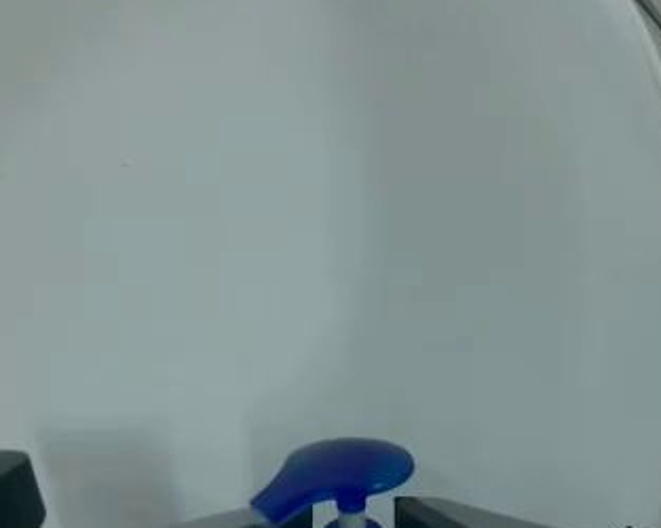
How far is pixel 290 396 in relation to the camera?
0.114 m

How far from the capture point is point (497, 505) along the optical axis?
13.1 cm

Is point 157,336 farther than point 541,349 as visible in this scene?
No

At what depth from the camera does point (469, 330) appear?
14.5cm

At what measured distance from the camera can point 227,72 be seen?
5.10 inches

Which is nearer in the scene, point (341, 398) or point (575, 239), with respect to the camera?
point (341, 398)

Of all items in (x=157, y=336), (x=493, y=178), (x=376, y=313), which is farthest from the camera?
(x=493, y=178)

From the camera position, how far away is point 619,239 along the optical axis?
0.687 feet

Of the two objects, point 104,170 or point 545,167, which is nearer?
point 104,170

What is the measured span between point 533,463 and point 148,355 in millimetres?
212

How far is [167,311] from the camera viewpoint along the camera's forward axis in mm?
107

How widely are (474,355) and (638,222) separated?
0.246m

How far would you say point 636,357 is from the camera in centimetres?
19.7

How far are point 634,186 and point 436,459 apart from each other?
31.4 cm

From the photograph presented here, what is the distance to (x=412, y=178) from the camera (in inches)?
5.90

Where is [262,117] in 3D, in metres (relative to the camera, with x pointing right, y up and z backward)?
(-0.027, 0.060, -0.131)

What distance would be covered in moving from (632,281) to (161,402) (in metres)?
0.337

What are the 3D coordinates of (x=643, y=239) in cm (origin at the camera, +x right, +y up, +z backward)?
(28.5, 4.2, -22.6)

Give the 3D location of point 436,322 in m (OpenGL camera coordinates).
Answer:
(0.048, -0.025, -0.140)

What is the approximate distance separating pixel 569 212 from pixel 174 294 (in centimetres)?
23.4

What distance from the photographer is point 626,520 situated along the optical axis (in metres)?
0.166

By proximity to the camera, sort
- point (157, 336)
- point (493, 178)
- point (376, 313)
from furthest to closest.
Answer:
point (493, 178) > point (376, 313) > point (157, 336)

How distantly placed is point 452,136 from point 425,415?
143 millimetres
